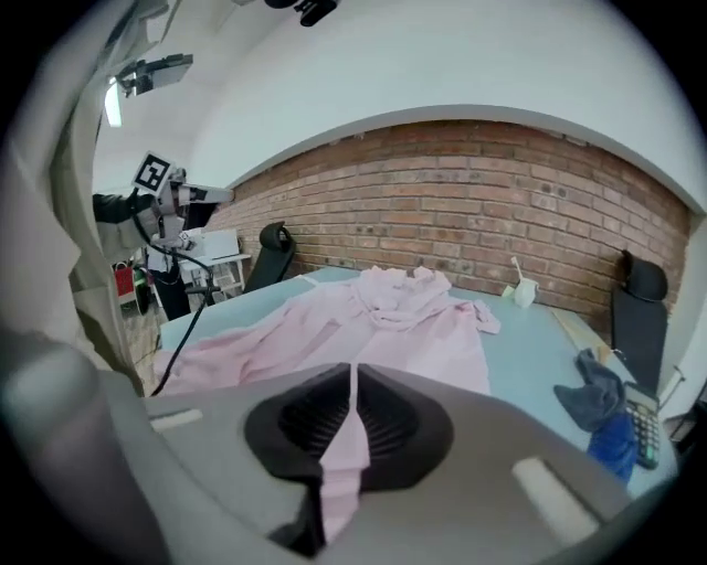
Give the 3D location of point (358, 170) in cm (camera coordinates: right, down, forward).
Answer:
(2.1, -53.3, 72.2)

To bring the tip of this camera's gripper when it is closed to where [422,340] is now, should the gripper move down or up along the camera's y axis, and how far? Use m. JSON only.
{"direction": "down", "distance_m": 0.064}

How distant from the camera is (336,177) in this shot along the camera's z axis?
79.1cm

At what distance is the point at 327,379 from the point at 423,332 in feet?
0.94

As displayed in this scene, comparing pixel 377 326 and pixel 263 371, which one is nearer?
pixel 263 371

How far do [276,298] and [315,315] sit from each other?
0.658ft

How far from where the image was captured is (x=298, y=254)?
42.57 inches

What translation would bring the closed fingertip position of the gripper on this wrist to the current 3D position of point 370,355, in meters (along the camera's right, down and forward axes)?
(0.036, 0.080, 0.173)

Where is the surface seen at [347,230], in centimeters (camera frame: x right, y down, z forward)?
(-3.4, -26.2, 84.0)

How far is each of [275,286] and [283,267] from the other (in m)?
0.24

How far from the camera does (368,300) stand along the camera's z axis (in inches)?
19.12

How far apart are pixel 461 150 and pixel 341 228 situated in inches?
25.51

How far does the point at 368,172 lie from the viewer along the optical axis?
0.70 m

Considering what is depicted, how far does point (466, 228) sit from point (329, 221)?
2.186 ft

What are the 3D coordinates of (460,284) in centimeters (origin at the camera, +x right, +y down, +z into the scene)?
(43.6, 1.4, 62.1)

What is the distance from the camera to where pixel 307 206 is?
0.94m

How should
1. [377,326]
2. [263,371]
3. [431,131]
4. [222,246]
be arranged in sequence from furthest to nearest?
[222,246]
[431,131]
[377,326]
[263,371]

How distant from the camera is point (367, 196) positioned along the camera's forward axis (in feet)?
2.42

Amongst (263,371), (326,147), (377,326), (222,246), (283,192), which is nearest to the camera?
(263,371)

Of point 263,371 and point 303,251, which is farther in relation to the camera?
point 303,251

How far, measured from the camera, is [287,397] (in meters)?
0.06

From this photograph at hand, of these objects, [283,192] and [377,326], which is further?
[283,192]

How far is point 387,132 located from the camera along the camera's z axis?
23.47 inches

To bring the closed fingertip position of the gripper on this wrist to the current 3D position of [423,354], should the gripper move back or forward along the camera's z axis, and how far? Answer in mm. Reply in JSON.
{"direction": "forward", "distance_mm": 163}

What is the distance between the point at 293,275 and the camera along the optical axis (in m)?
1.17

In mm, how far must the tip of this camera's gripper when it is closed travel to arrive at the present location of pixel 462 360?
256

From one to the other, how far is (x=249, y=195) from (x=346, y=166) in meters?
1.07
